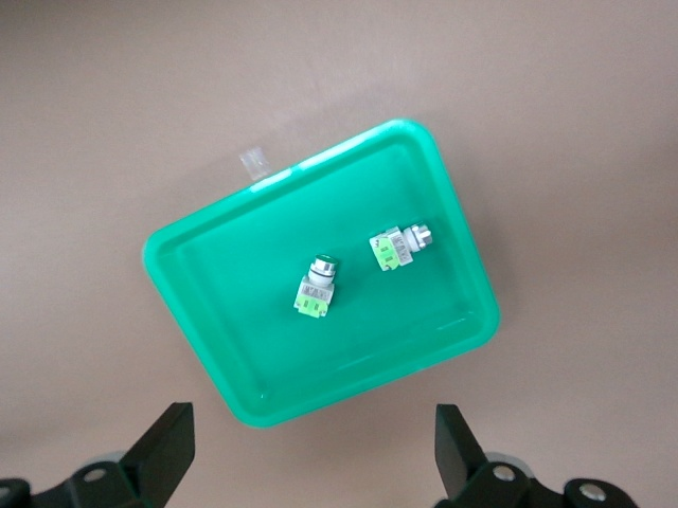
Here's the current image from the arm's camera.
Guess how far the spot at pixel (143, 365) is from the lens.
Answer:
51.6 centimeters.
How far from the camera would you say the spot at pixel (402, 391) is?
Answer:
51.4 centimeters.
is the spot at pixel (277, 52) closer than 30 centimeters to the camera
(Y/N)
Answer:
N.
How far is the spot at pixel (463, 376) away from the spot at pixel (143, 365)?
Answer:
40.1 centimeters.
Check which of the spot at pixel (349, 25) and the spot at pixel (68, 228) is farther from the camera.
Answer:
The spot at pixel (68, 228).
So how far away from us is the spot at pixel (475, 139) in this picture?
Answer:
42.9 centimeters.
